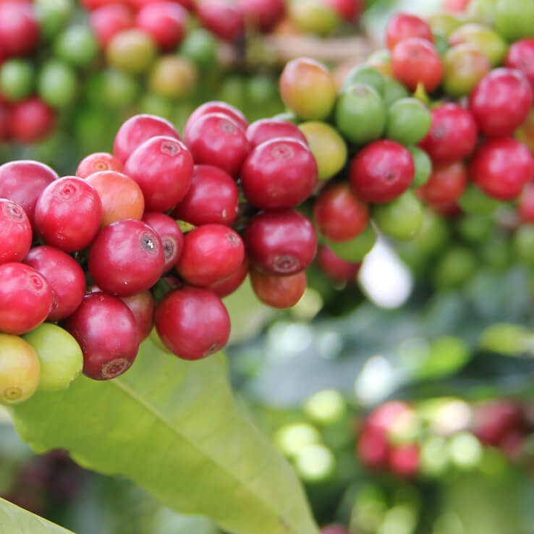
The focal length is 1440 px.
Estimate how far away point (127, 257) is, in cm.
24.6
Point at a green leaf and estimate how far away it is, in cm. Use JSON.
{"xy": [181, 448], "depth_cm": 28.8}
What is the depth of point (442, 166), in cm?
31.1
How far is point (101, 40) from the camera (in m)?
0.399
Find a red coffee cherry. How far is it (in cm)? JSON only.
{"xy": [104, 335], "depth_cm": 24.7}
